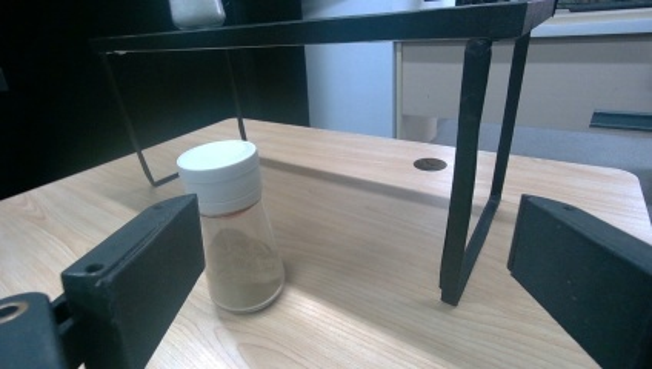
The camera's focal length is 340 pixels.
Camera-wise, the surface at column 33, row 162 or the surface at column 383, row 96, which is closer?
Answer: the surface at column 33, row 162
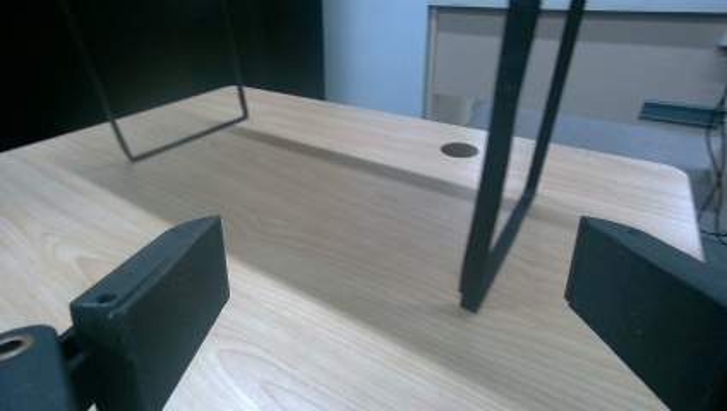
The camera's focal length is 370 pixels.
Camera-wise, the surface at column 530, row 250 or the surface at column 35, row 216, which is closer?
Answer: the surface at column 530, row 250
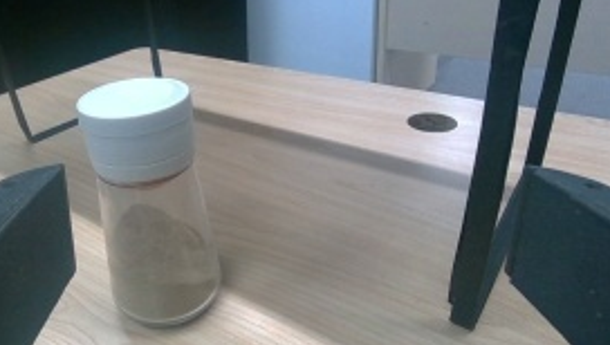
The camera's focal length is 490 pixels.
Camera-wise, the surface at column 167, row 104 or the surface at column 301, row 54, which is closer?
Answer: the surface at column 167, row 104
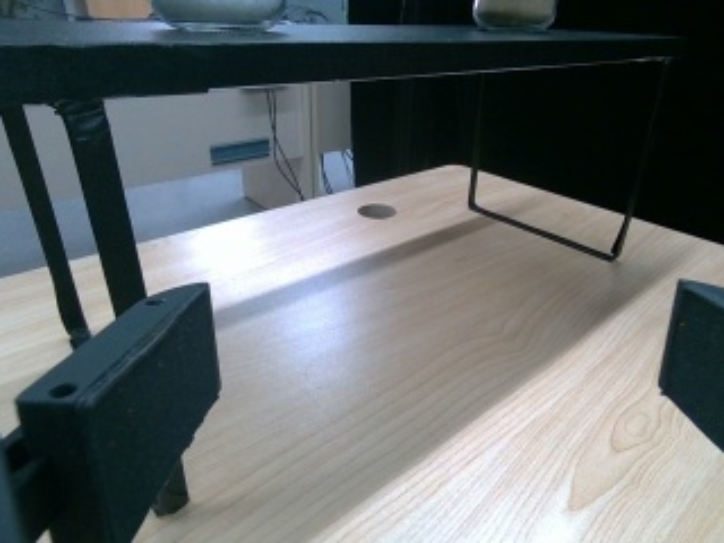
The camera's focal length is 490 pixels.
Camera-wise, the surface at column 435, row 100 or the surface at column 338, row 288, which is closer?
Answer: the surface at column 338, row 288
